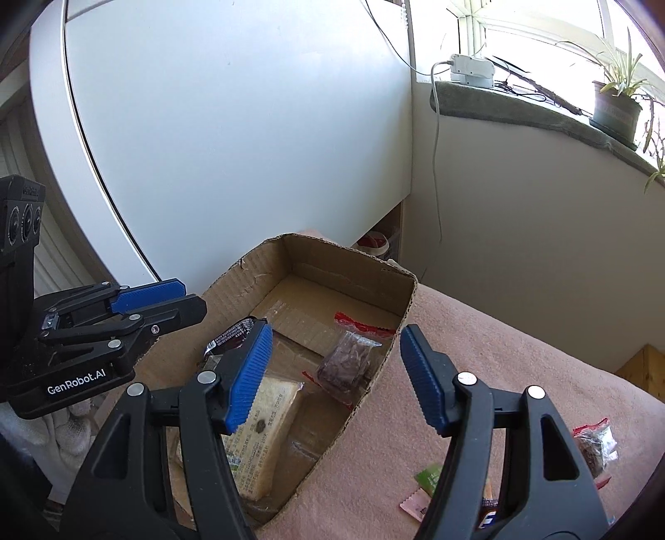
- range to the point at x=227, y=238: 0.309 m.
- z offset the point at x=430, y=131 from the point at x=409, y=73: 0.071 m.
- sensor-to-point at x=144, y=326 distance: 0.104 m.
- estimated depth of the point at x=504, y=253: 0.554 m.
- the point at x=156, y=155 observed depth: 0.194 m.
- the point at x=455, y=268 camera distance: 0.695 m.
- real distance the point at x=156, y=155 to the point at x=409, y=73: 0.553 m.
